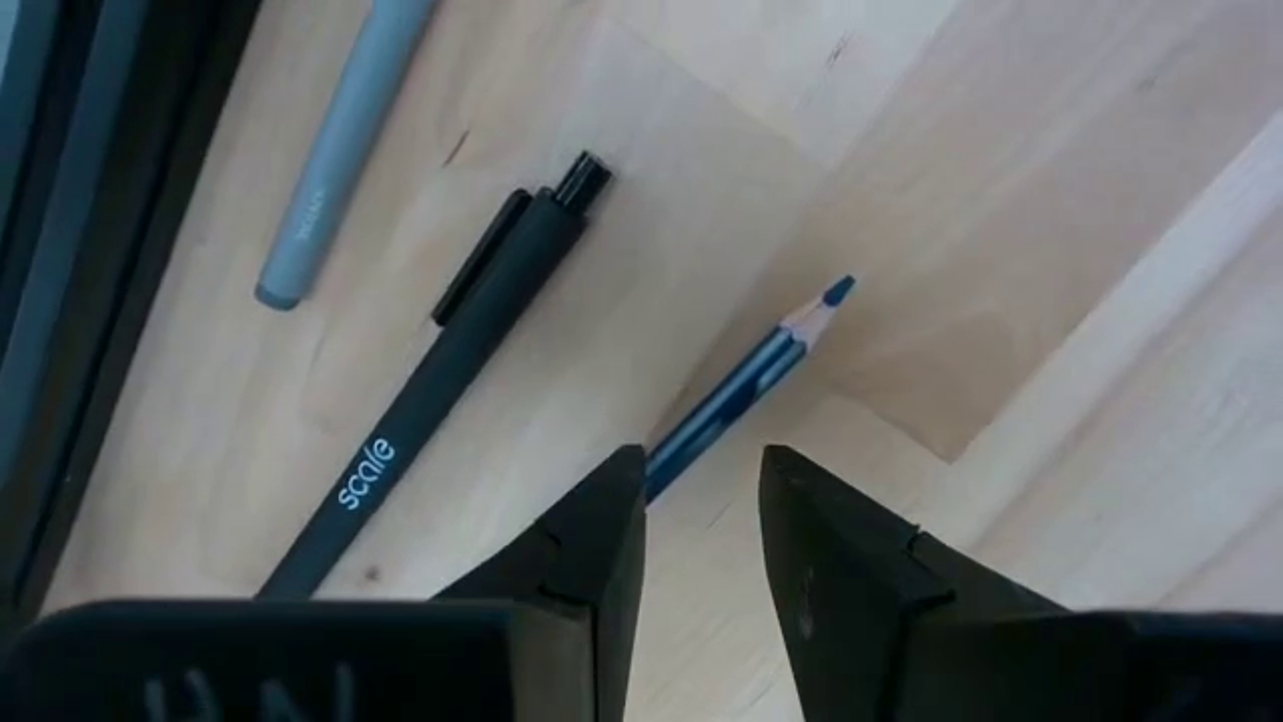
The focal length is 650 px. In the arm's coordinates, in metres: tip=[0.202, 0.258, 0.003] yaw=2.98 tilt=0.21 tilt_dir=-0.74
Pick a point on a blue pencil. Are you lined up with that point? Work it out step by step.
Blue pencil: pixel (790, 339)
Going straight down, the gripper lands at: (712, 458)
Error right in the image ≈ 0.014 m
Error up in the image ≈ 0.022 m
Image right, in the arm's axes = (cos(yaw), sin(yaw)) = (cos(2.98), sin(2.98)) = (-0.987, 0.161)
Image up, in the arm's axes = (-sin(yaw), cos(yaw)) = (-0.161, -0.987)
Move = error right × image right + error up × image up = 0.014 × (-0.987, 0.161) + 0.022 × (-0.161, -0.987) = (-0.017, -0.019) m
Goal = tip + move = (0.202, 0.258) + (-0.017, -0.019) = (0.185, 0.239) m
Length of the move = √((-0.017)² + (-0.019)²) = 0.025 m
Lined up (within 0.02 m)? 0.025 ≥ 0.02, so no
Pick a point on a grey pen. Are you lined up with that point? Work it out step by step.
Grey pen: pixel (363, 117)
Going straight down, the gripper lands at: (712, 458)
Error right in the image ≈ -0.059 m
Error up in the image ≈ 0.059 m
Image right, in the arm's axes = (cos(yaw), sin(yaw)) = (cos(2.98), sin(2.98)) = (-0.987, 0.161)
Image up, in the arm's axes = (-sin(yaw), cos(yaw)) = (-0.161, -0.987)
Move = error right × image right + error up × image up = -0.059 × (-0.987, 0.161) + 0.059 × (-0.161, -0.987) = (0.049, -0.068) m
Goal = tip + move = (0.202, 0.258) + (0.049, -0.068) = (0.251, 0.190) m
Length of the move = √(0.049² + (-0.068)²) = 0.084 m
Lined up (within 0.02 m)? 0.084 ≥ 0.02, so no
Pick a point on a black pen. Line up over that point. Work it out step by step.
Black pen: pixel (536, 227)
Going straight down, the gripper lands at: (712, 458)
Error right in the image ≈ -0.030 m
Error up in the image ≈ 0.041 m
Image right, in the arm's axes = (cos(yaw), sin(yaw)) = (cos(2.98), sin(2.98)) = (-0.987, 0.161)
Image up, in the arm's axes = (-sin(yaw), cos(yaw)) = (-0.161, -0.987)
Move = error right × image right + error up × image up = -0.030 × (-0.987, 0.161) + 0.041 × (-0.161, -0.987) = (0.023, -0.045) m
Goal = tip + move = (0.202, 0.258) + (0.023, -0.045) = (0.225, 0.213) m
Length of the move = √(0.023² + (-0.045)²) = 0.051 m
Lined up to begin with (within 0.02 m)? 0.051 ≥ 0.02, so no
